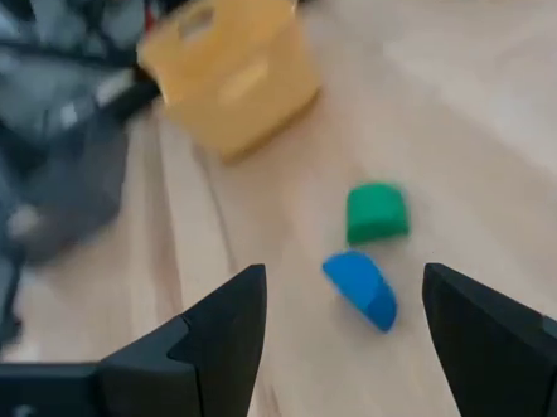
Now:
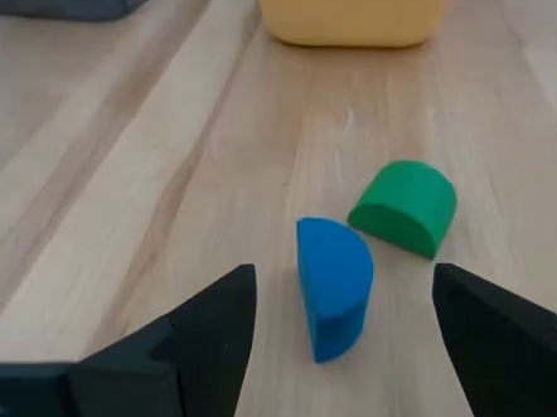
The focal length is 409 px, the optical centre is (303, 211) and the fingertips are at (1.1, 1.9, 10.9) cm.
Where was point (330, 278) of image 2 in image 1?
[359, 285]
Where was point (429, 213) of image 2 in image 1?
[389, 209]
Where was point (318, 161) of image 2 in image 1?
[308, 217]
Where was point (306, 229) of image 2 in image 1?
[330, 268]
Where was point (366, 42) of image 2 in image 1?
[283, 120]
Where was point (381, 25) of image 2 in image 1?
[285, 105]
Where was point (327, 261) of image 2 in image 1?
[351, 277]
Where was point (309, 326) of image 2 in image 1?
[367, 317]
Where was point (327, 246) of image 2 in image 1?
[346, 270]
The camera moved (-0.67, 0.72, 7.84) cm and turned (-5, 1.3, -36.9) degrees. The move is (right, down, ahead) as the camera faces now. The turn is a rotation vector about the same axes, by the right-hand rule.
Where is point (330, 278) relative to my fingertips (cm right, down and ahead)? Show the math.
Same point in image 1: (359, 285)
Lens distortion: small
Without the rotation = (359, 285) rotated by (5, -1.3, 36.9) degrees = (306, 266)
Disparity in x = 306 − 330 = -24 px
Pixels from centre = 306 − 303 = 3 px
Depth = (focal length × move right − pixels from centre × move ahead) / disparity = (409 × (-0.67) − 3 × 7.84) / (-24) = (-274.03 − 23.52) / (-24) = -297.55 / (-24) = 12.4 cm
Right of the camera = (x − centre x) × depth / focal length = (330 − 303) × 12.4 / 409 = 0.8 cm
Down from the camera = (y − centre y) × depth / focal length = (278 − 211) × 12.4 / 409 = 2.0 cm
Offset = (right, down, depth) − fingertips = (0.8, 2.0, 12.4) − (1.1, 1.9, 10.9) = (-0.3, 0.1, 1.5) cm
Between the fingers? maybe
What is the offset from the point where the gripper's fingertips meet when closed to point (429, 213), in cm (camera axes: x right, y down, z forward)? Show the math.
Same point in image 1: (389, 209)
Lens distortion: small
Without the rotation = (389, 209) rotated by (5, -1.3, 36.9) degrees = (375, 225)
Disparity in x = 375 − 429 = -54 px
Pixels from centre = 375 − 303 = 72 px
Depth = (focal length × move right − pixels from centre × move ahead) / disparity = (409 × (-0.67) − 72 × 7.84) / (-54) = (-274.03 − 564.48) / (-54) = -838.51 / (-54) = 15.5 cm
Right of the camera = (x − centre x) × depth / focal length = (429 − 303) × 15.5 / 409 = 4.8 cm
Down from the camera = (y − centre y) × depth / focal length = (213 − 211) × 15.5 / 409 = 0.1 cm
Offset = (right, down, depth) − fingertips = (4.8, 0.1, 15.5) − (1.1, 1.9, 10.9) = (3.7, -1.8, 4.6) cm
Between the fingers? no
